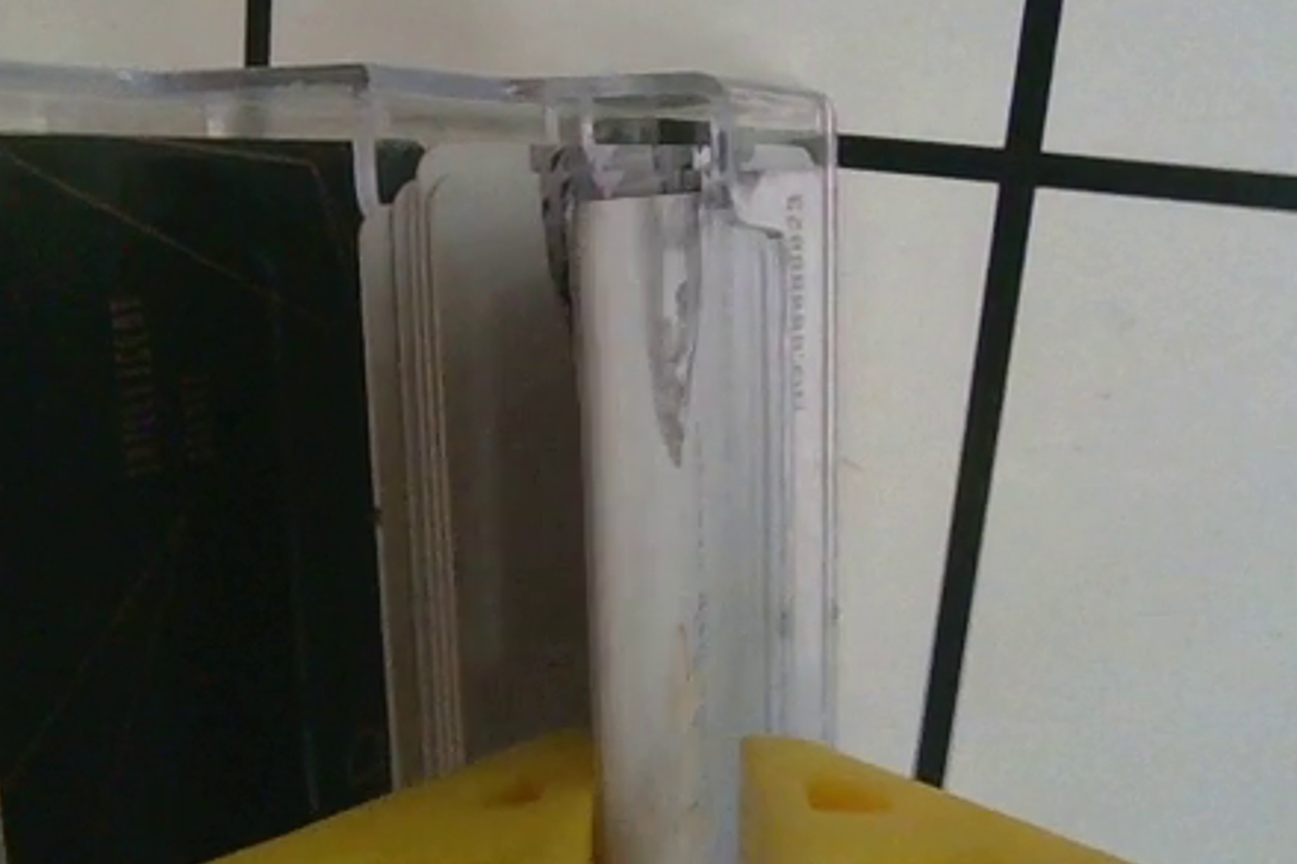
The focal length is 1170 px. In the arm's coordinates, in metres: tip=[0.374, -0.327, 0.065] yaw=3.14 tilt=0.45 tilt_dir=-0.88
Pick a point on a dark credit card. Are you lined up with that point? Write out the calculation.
Dark credit card: pixel (163, 541)
Where the gripper would land: (675, 794)
Gap right in the picture ≈ -0.039 m
Gap up in the picture ≈ 0.021 m
Picture right, in the arm's axes = (cos(yaw), sin(yaw)) = (cos(3.14), sin(3.14)) = (-1.000, 0.002)
Picture up, in the arm's axes = (-sin(yaw), cos(yaw)) = (-0.002, -1.000)
Move = gap right * picture right + gap up * picture up = -0.039 * (-1.000, 0.002) + 0.021 * (-0.002, -1.000) = (0.039, -0.021) m
Goal = tip + move = (0.374, -0.327) + (0.039, -0.021) = (0.413, -0.348) m
Distance to move = sqrt(0.039^2 + (-0.021)^2) = 0.044 m
Lined up (within 0.02 m)? 0.044 >= 0.02, so no
